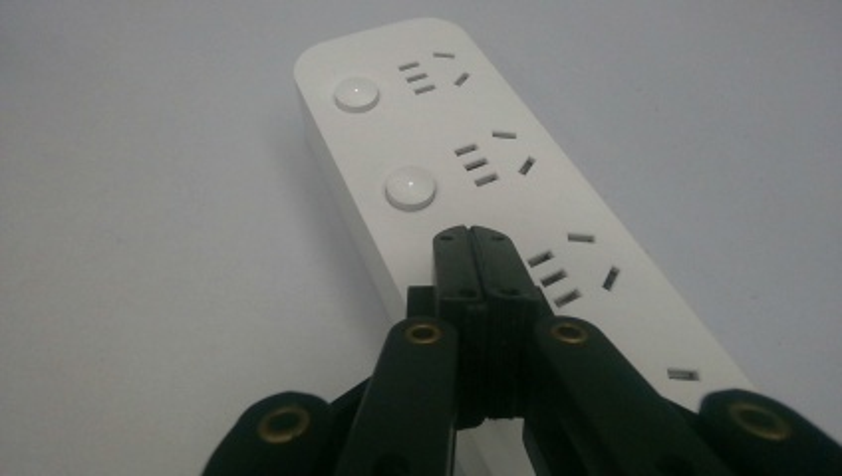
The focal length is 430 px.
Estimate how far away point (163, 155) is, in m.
0.167
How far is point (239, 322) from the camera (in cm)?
13.6
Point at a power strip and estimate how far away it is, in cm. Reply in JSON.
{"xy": [439, 155], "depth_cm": 13.2}
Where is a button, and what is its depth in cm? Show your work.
Position in the image: (410, 183)
Endpoints: (386, 189), (435, 189)
Size in pixels = 435 - 386 = 49 px
True size: about 1.4 cm
Depth = focal length * true size / size in pixels = 430 * 1.4 / 49 = 12.3 cm
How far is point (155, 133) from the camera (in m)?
0.172
